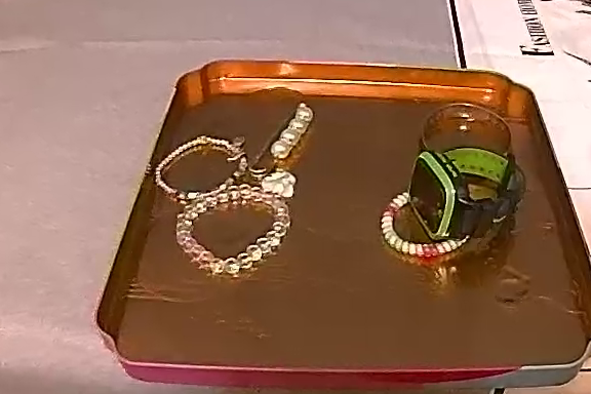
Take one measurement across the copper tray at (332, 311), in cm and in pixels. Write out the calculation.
Physical size ≈ 26.2 cm
Edges: (128, 221), (581, 232)
Size in the image = √((581 − 128)² + (232 − 221)²) = 453 px
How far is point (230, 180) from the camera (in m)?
0.382
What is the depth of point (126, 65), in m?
0.486
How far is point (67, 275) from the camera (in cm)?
33.1
